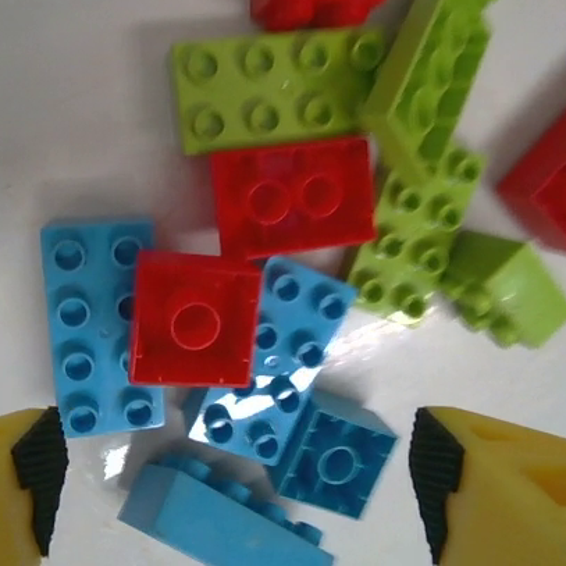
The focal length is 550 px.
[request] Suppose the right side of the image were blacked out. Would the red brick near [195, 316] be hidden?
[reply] no
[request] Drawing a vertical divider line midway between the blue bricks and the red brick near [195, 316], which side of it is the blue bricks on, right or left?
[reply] right
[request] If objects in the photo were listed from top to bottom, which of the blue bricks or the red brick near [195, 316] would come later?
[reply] the blue bricks
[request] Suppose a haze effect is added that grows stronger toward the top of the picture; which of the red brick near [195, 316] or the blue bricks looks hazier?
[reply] the red brick
